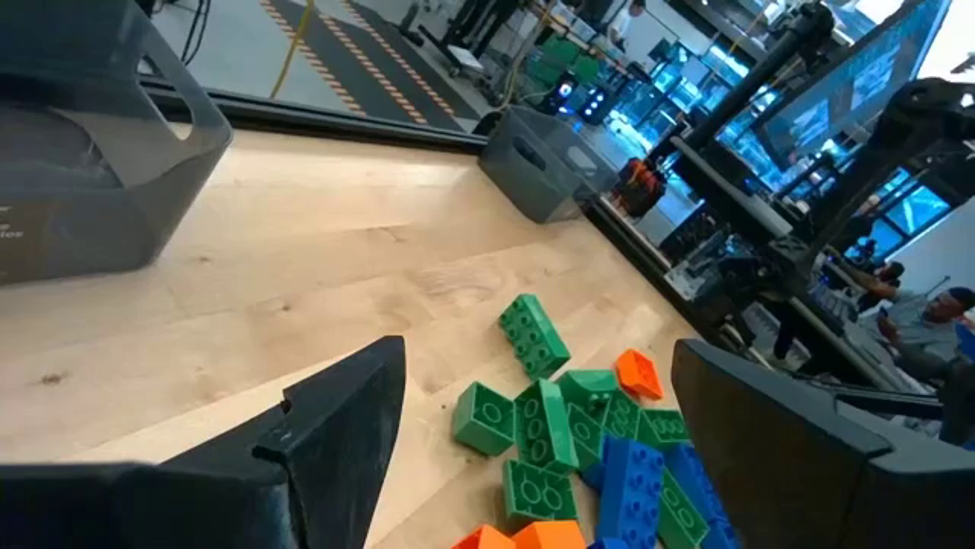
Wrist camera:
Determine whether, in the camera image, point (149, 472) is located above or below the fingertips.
below
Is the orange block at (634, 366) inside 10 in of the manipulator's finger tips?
no
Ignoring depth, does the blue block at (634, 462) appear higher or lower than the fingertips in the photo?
lower
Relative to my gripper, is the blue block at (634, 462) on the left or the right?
right
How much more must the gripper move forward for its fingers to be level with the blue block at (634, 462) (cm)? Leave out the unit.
16.6
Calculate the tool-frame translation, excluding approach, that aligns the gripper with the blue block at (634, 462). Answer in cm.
right by 8.3 / down by 16.7
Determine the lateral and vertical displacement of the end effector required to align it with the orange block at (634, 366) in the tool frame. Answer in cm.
right by 12.6 / down by 18.5
